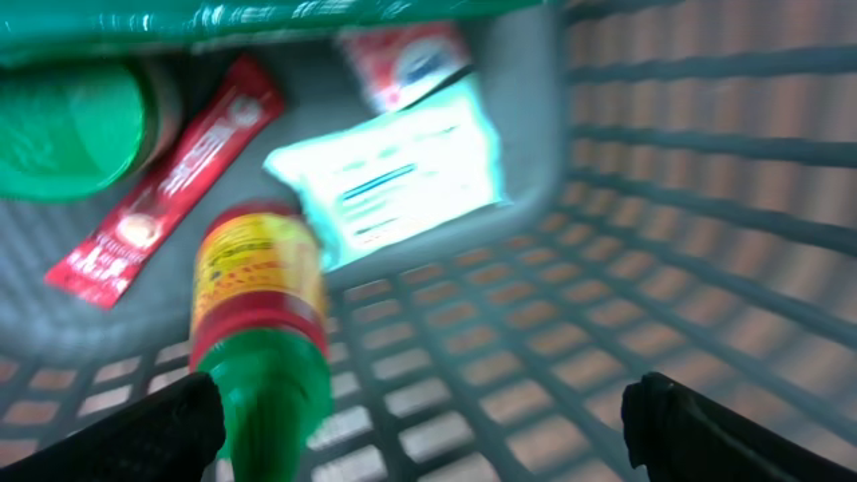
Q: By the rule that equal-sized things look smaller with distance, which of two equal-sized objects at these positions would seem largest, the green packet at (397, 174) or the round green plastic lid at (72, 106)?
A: The round green plastic lid.
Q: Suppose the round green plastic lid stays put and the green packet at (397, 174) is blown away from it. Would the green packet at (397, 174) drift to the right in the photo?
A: Yes.
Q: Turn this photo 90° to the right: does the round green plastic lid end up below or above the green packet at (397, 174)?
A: Above.
